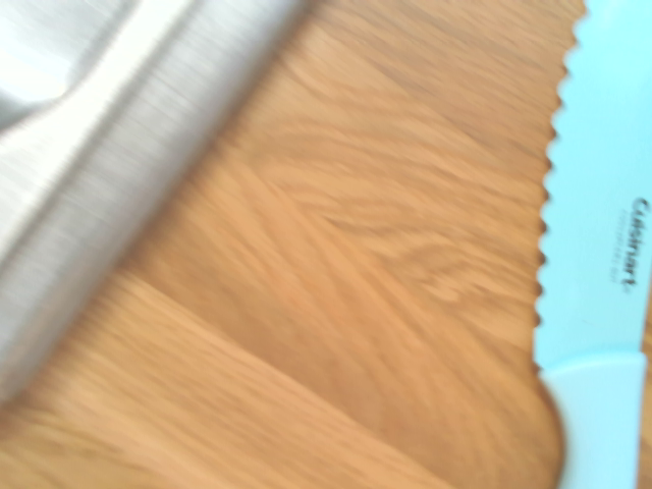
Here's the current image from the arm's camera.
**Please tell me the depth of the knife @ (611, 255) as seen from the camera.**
21.2 centimeters

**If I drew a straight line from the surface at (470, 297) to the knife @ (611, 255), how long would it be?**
5.0 centimeters

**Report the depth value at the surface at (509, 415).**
21.8 centimeters

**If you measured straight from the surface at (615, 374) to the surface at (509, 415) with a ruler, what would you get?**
3.8 centimeters

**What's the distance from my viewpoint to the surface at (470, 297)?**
21.2 centimeters

